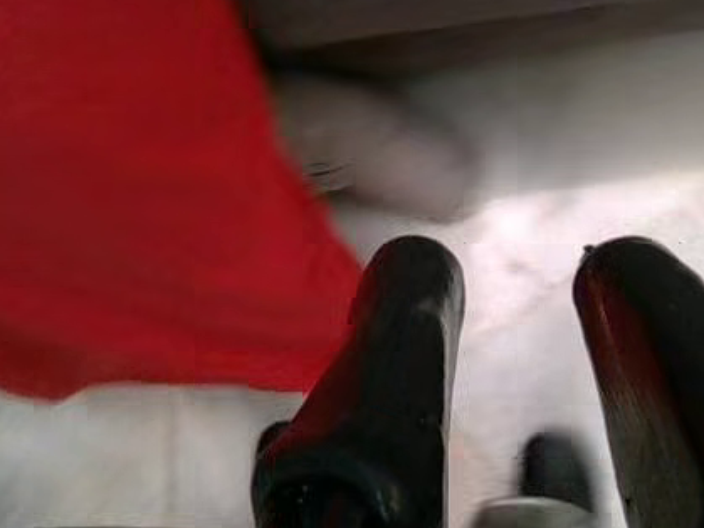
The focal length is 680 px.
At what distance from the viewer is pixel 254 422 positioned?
688 mm

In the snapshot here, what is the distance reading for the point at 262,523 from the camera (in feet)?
0.207

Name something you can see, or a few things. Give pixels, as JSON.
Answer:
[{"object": "pillow", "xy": [41, 118]}]

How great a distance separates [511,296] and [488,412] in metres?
0.107

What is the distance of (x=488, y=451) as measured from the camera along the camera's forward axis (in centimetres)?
61.0

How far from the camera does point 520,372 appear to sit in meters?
0.610

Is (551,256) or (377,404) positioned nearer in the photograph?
(377,404)

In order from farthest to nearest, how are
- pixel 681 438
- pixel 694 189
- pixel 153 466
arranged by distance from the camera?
pixel 153 466, pixel 694 189, pixel 681 438

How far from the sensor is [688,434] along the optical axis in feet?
0.205

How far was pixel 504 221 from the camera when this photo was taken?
0.635 metres

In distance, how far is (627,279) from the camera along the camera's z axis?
0.271 feet

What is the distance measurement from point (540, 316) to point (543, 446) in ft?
0.370

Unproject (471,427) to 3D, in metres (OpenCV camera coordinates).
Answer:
(0.108, 0.147, 0.617)

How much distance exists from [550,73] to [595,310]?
24.52 inches

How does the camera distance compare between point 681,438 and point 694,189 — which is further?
point 694,189

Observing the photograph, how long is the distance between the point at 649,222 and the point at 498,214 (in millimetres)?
138

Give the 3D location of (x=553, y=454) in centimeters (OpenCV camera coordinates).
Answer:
(17.6, 16.6, 59.1)

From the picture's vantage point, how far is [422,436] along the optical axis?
0.063 meters
